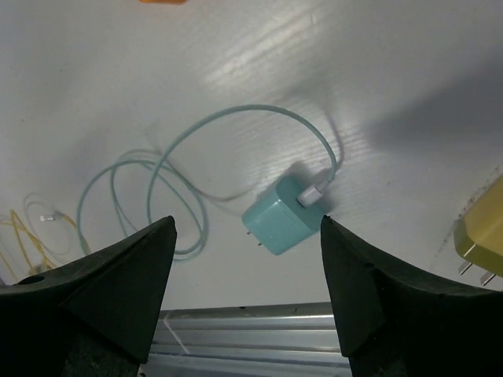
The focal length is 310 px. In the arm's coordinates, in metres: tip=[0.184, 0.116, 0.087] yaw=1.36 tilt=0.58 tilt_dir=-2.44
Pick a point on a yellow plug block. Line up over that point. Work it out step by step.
Yellow plug block: at (479, 231)
Going straight down, the gripper lands at: (304, 161)
Error right in the image ≈ 0.103 m
Error up in the image ≈ -0.007 m
Image right, in the arm's axes = (cos(yaw), sin(yaw)) = (cos(1.36), sin(1.36)) = (0.209, 0.978)
Image up, in the arm's axes = (-sin(yaw), cos(yaw)) = (-0.978, 0.209)
Move = error right × image right + error up × image up = 0.103 × (0.209, 0.978) + (-0.007) × (-0.978, 0.209) = (0.028, 0.099) m
Target = tip + move = (0.184, 0.116) + (0.028, 0.099) = (0.212, 0.215) m
Distance to move = √(0.028² + 0.099²) = 0.103 m
Lined up before the move (within 0.02 m)? 0.103 ≥ 0.02, so no
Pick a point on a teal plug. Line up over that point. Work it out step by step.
Teal plug: at (278, 220)
Going straight down, the gripper lands at: (304, 161)
Error right in the image ≈ -0.005 m
Error up in the image ≈ -0.033 m
Image right, in the arm's axes = (cos(yaw), sin(yaw)) = (cos(1.36), sin(1.36)) = (0.209, 0.978)
Image up, in the arm's axes = (-sin(yaw), cos(yaw)) = (-0.978, 0.209)
Move = error right × image right + error up × image up = -0.005 × (0.209, 0.978) + (-0.033) × (-0.978, 0.209) = (0.031, -0.012) m
Target = tip + move = (0.184, 0.116) + (0.031, -0.012) = (0.215, 0.104) m
Distance to move = √(0.031² + (-0.012)²) = 0.033 m
Lined up before the move (within 0.02 m)? 0.033 ≥ 0.02, so no
